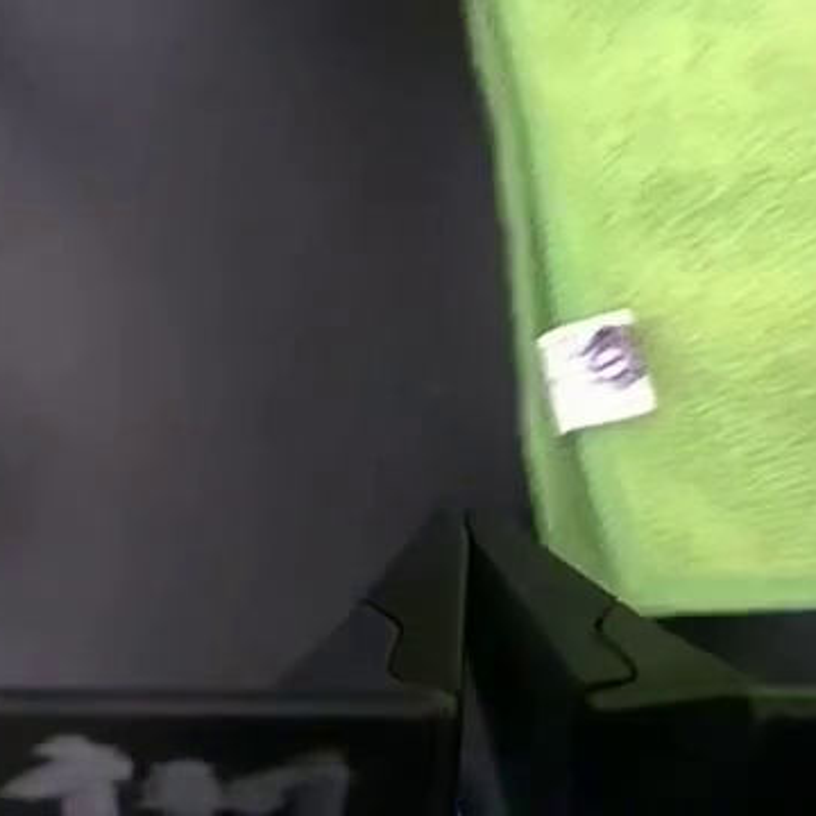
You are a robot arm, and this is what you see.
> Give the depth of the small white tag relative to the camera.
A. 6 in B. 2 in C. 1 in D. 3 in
A. 6 in
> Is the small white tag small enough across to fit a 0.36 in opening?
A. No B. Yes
A. No
